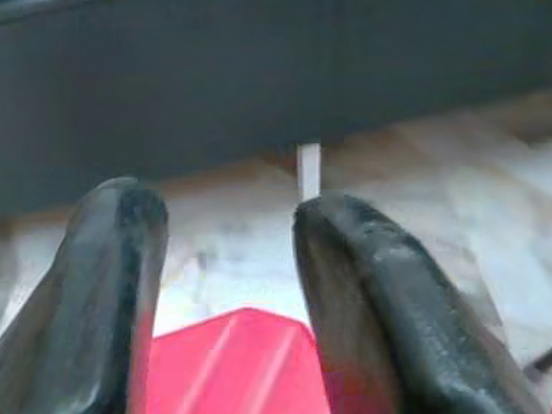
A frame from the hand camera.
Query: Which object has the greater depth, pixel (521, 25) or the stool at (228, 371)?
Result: pixel (521, 25)
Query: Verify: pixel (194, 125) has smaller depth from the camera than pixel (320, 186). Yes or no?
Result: Yes.
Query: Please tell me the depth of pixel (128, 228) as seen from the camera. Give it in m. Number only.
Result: 0.074
